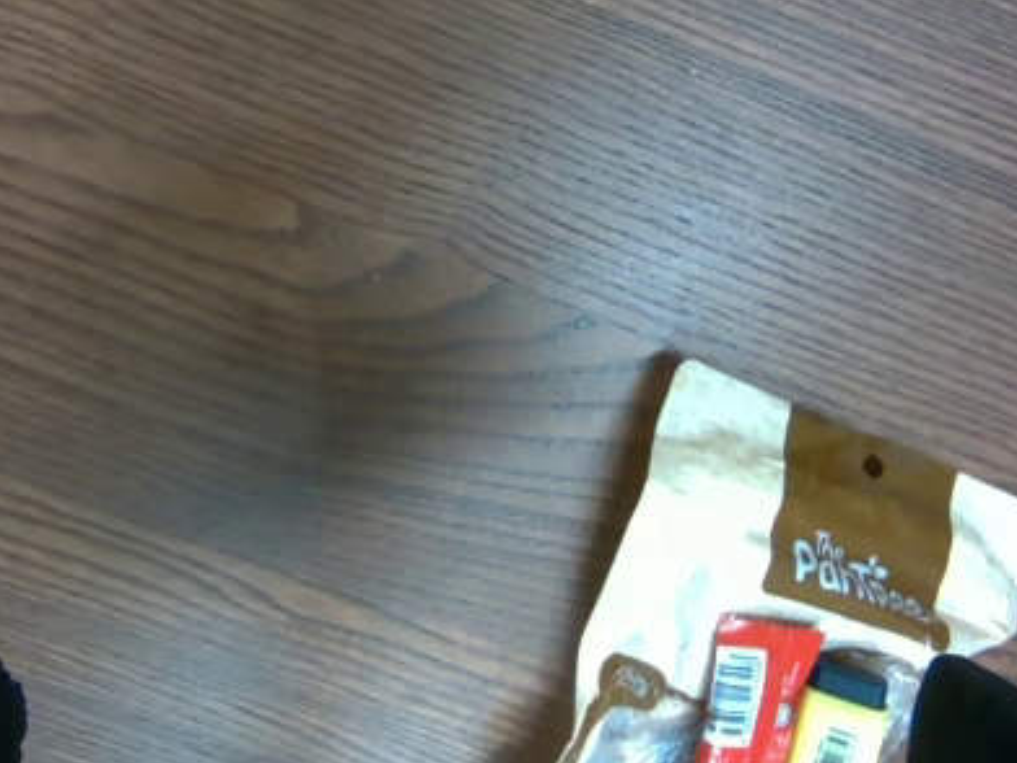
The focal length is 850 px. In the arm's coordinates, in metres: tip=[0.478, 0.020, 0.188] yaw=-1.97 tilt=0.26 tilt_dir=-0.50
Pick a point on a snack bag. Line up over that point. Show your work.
Snack bag: at (805, 522)
Spot straight below the gripper: (430, 394)
Gap right in the picture ≈ 0.117 m
Gap up in the picture ≈ -0.034 m
Picture right, in the arm's axes = (cos(yaw), sin(yaw)) = (cos(-1.97), sin(-1.97)) = (-0.389, -0.921)
Picture up, in the arm's axes = (-sin(yaw), cos(yaw)) = (0.921, -0.389)
Move = gap right × picture right + gap up × picture up = 0.117 × (-0.389, -0.921) + (-0.034) × (0.921, -0.389) = (-0.077, -0.095) m
Goal = tip + move = (0.478, 0.020) + (-0.077, -0.095) = (0.401, -0.075) m
Length of the move = √((-0.077)² + (-0.095)²) = 0.122 m
Lined up before moving (within 0.02 m)? 0.122 ≥ 0.02, so no
